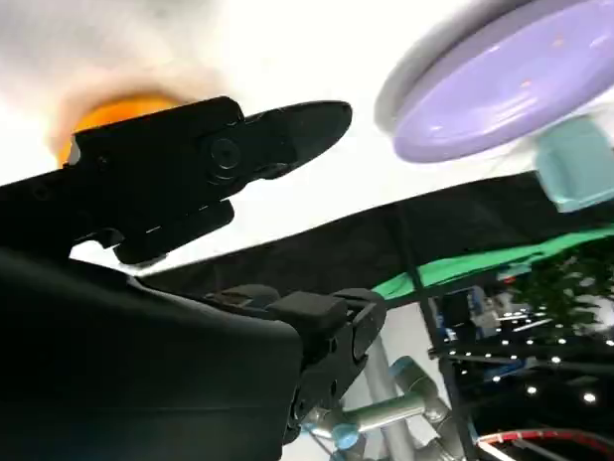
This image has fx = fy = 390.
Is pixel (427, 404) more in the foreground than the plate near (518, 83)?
no
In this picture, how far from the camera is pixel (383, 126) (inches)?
13.0 in
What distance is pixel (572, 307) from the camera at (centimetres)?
412.7 cm
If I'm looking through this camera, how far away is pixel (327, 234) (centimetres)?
89.6 cm
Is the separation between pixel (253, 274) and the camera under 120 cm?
yes
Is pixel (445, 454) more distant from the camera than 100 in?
no
